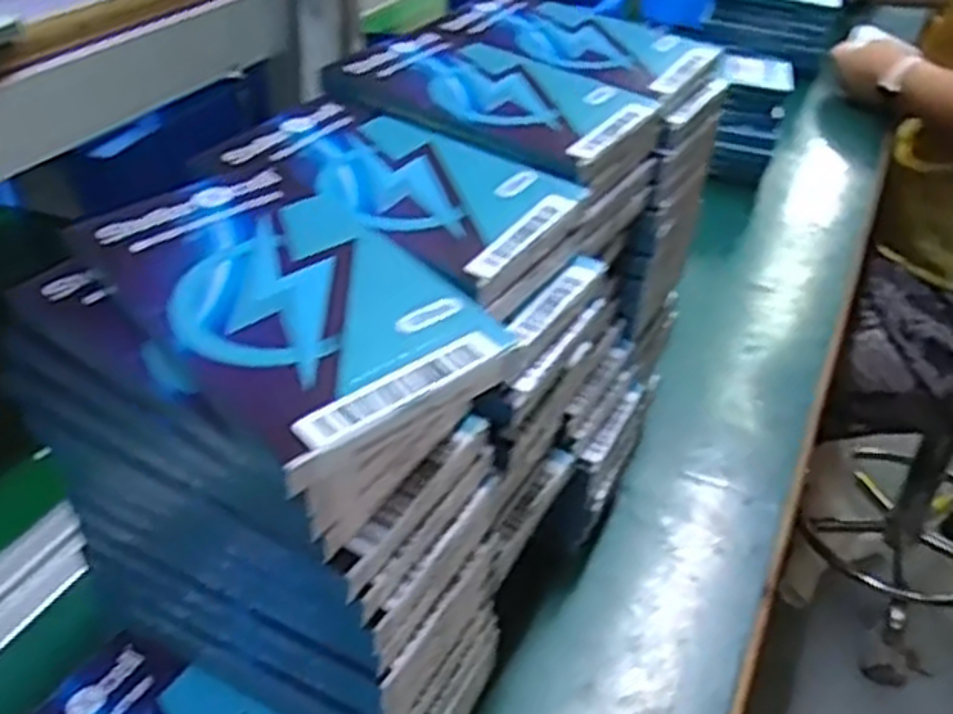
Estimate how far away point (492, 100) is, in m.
0.42
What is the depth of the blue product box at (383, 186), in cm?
36.7
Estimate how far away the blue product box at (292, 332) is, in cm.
28.6
